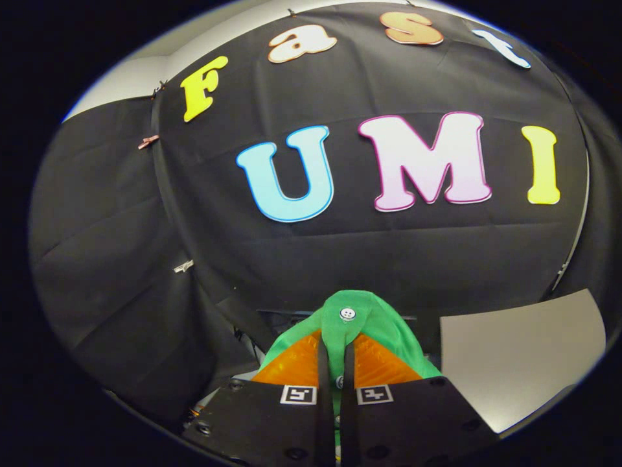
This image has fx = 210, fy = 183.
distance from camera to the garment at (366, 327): 12.8 centimetres
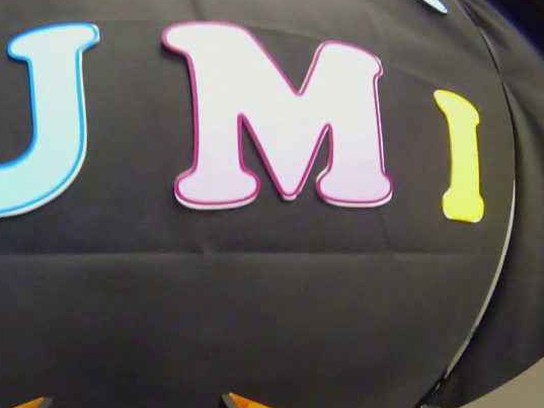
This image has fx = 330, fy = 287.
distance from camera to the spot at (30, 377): 34.8 centimetres
